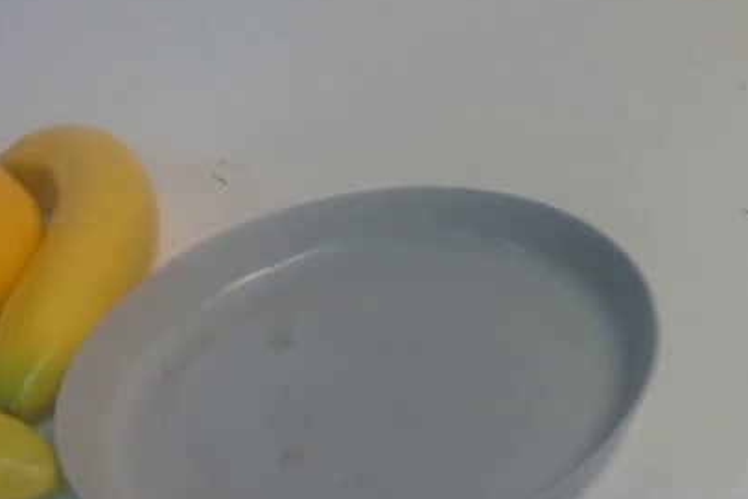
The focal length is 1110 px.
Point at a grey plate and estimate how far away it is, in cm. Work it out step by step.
Location: (638, 339)
Edge pixels: (69, 478), (652, 308)
Apparent span = √((652 − 69)² + (478 − 308)²) = 607 px
Actual span ≈ 18.8 cm
Depth = focal length × actual span / apparent span = 1110 × 18.8 / 607 = 34.4 cm
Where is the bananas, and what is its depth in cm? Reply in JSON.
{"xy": [76, 262], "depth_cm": 38.6}
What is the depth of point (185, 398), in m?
0.367
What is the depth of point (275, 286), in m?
0.409
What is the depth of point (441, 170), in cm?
47.5
